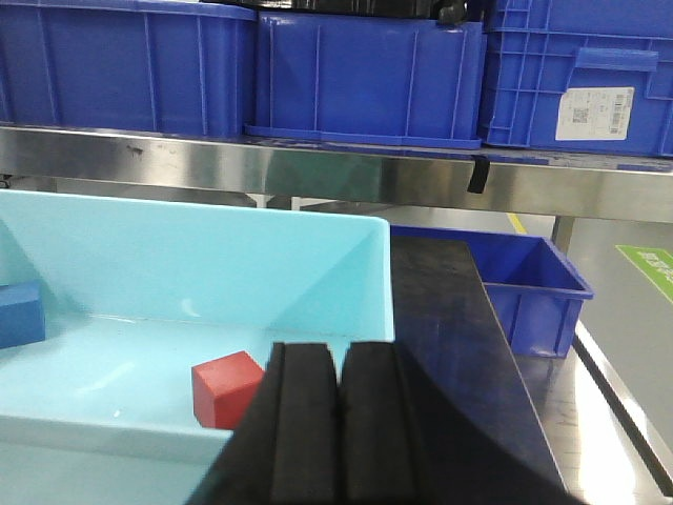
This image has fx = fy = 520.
**Is the light-blue tub seen at (x=210, y=275) located more distant from the camera compared to point (x=412, y=450)? (yes/no)**
yes

**Which one's further back, point (x=102, y=433) or point (x=221, y=403)?**
point (x=221, y=403)

**Taking depth into account, what's the distance between point (x=469, y=326) and point (x=360, y=31)? (Unit: mm) A rough figure will do. Leave out the unit.**
471

**Which object has the greater depth, point (x=64, y=109) or the red cube?**
point (x=64, y=109)

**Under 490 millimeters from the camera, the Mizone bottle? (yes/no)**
not in the image

